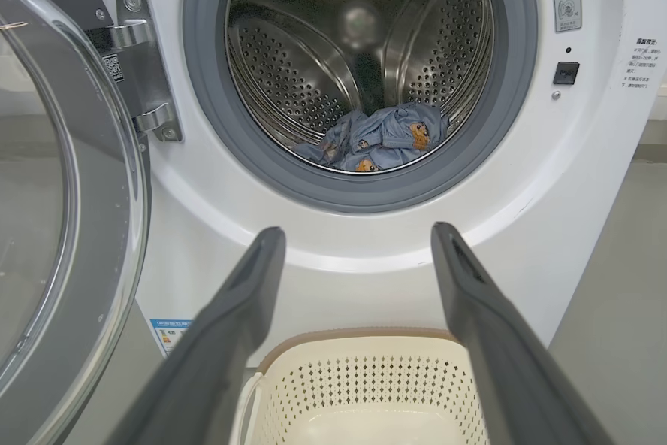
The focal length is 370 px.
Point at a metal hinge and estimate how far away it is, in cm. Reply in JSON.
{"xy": [137, 67], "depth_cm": 30.4}
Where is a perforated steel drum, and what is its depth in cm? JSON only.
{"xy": [294, 58], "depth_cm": 63.8}
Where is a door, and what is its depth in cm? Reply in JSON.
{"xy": [1, 209], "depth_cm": 20.7}
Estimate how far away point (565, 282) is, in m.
0.470
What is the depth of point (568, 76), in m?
0.351
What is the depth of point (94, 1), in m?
0.255
